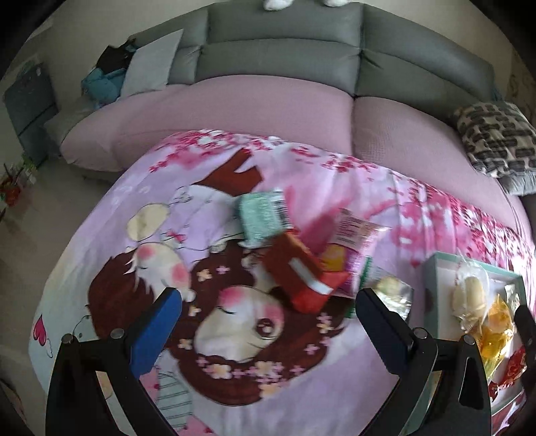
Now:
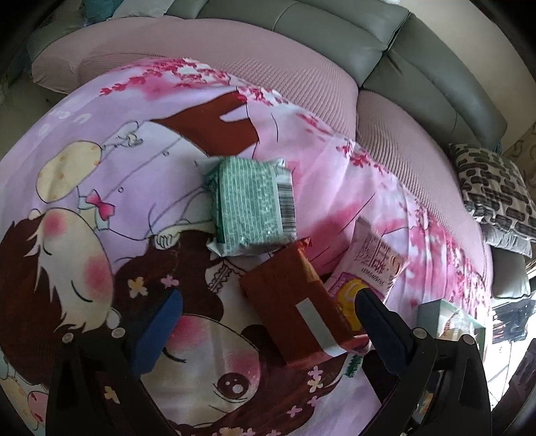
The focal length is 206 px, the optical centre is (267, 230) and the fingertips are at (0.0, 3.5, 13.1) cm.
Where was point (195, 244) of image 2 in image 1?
[234, 246]
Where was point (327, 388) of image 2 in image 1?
[336, 330]
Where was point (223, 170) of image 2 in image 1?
[241, 202]
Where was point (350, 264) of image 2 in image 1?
[332, 238]
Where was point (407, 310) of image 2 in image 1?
[409, 269]
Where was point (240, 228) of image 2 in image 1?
[256, 230]
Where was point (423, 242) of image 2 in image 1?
[420, 213]
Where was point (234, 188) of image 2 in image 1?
[249, 211]
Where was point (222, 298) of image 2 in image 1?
[255, 273]
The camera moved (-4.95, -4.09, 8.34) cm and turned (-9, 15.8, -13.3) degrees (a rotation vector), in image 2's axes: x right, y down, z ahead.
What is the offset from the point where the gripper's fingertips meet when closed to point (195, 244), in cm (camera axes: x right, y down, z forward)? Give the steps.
In image 1: (234, 246)
Lens distortion: small
Without the rotation = (234, 246) rotated by (9, -15.8, 13.3) degrees = (172, 198)
Parallax in y = 198 − 244 = -46 px
Pixels from centre = 198 − 230 = -32 px
Depth = (focal length × move down − pixels from centre × move ahead) ÷ parallax = (206 × (-4.09) − (-32) × 8.34) ÷ (-46) = (-842.54 − (-266.88)) ÷ (-46) = -575.66 ÷ (-46) = 12.5 cm
Right of the camera = (x − centre x) × depth ÷ focal length = (195 − 267) × 12.5 ÷ 206 = -4.4 cm
Down from the camera = (y − centre y) × depth ÷ focal length = (244 − 230) × 12.5 ÷ 206 = 0.8 cm
From the fingertips = (right, down, depth) − fingertips = (-4.4, 0.8, 12.5) − (0.0, 3.5, 13.1) = (-4.4, -2.7, -0.6) cm
If I closed now, would that point be between the fingertips? no
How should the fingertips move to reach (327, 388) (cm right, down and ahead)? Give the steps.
In image 1: (336, 330)
Lens distortion: too large to triangulate
Depth by eye ≈ 11.4 cm
Right of the camera ≈ 4.5 cm
Down from the camera ≈ 11.6 cm
From the fingertips = (right, down, depth) − fingertips = (4.5, 11.6, 11.4) − (0.0, 3.5, 13.1) = (4.5, 8.1, -1.7) cm
If I closed now, would that point be between the fingertips? no
